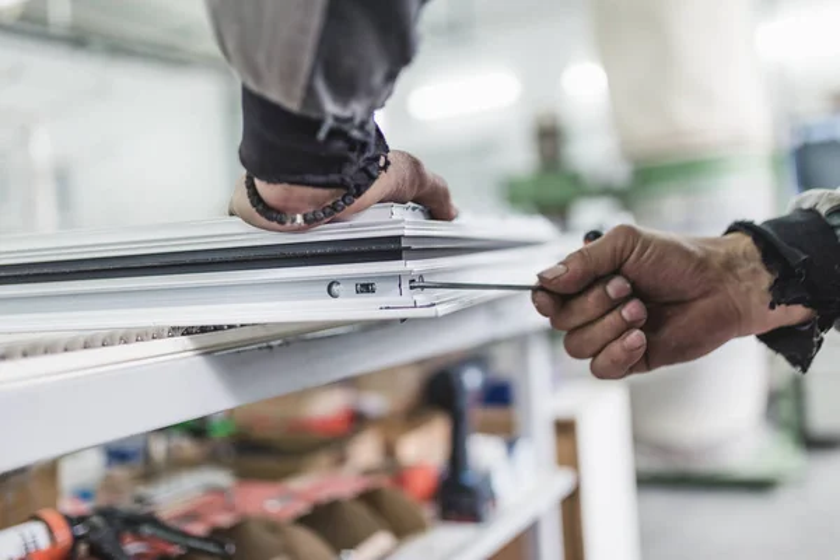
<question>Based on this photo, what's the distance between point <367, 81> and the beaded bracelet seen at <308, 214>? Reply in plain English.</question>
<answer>They're about 10.1 cm apart.</answer>
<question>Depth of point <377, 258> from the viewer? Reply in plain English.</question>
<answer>I'd say 64.3 cm.</answer>
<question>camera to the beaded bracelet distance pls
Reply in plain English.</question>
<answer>I'd say 61.9 cm.</answer>
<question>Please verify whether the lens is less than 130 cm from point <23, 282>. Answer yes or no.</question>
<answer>Yes.</answer>
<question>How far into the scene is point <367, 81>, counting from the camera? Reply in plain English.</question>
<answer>54.2 cm from the camera.</answer>
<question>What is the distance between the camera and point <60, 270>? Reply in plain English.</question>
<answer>69.4 cm, roughly.</answer>
